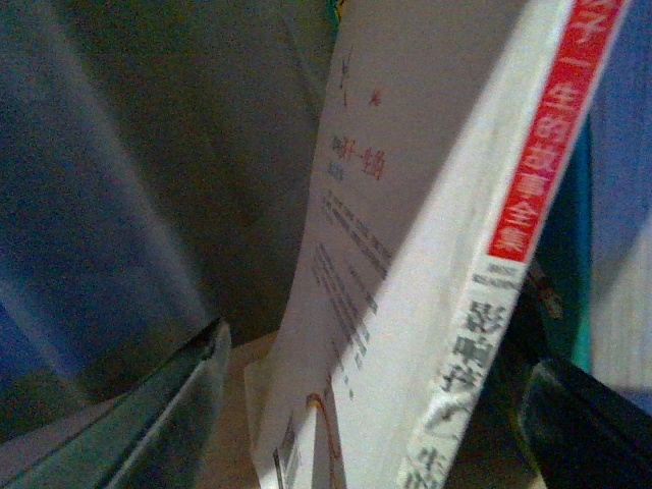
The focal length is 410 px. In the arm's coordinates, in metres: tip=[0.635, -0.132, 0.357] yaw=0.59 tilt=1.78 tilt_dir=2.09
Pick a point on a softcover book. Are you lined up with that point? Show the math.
Softcover book: at (428, 265)
Spot straight below the gripper: (361, 335)
Gap right in the image: about 0.017 m
Gap up in the image: about -0.023 m (measured parallel to the ground, though from here the point appears above the landing spot)
Image right, in the arm's axes = (cos(yaw), sin(yaw)) = (cos(0.59), sin(0.59)) = (0.831, 0.556)
Image up, in the arm's axes = (-sin(yaw), cos(yaw)) = (-0.556, 0.831)
Move = gap right * image right + gap up * image up = 0.017 * (0.831, 0.556) + (-0.023) * (-0.556, 0.831) = (0.027, -0.010) m
Target = tip + move = (0.635, -0.132) + (0.027, -0.010) = (0.662, -0.142) m
Length of the move = sqrt(0.027^2 + (-0.010)^2) = 0.029 m
Lined up (within 0.02 m)? 0.029 >= 0.02, so no
